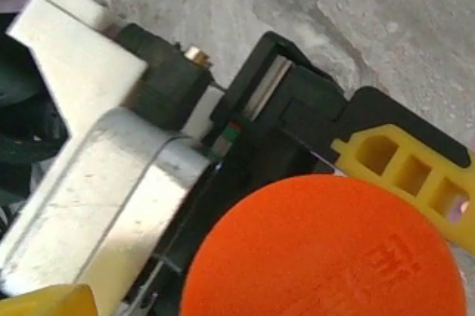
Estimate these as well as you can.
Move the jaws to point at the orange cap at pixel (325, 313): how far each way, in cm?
left 0.1; down 0.3
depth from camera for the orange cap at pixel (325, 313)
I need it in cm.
9.6
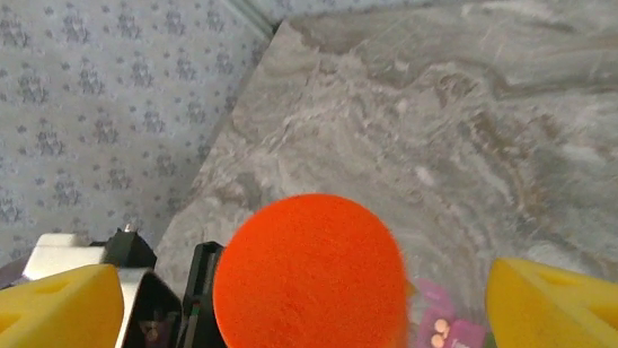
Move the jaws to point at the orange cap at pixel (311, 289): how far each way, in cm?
right 0.2; down 1.1
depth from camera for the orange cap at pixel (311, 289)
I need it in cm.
10.6
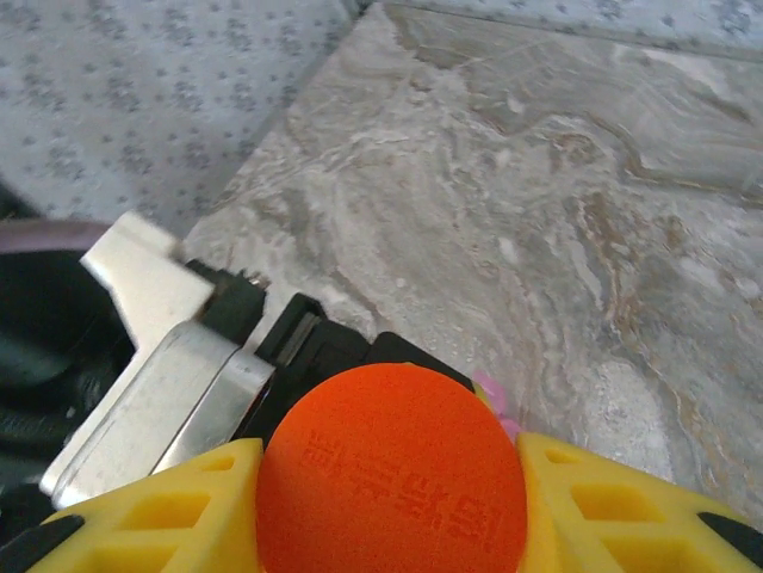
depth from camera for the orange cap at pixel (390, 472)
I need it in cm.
7.6
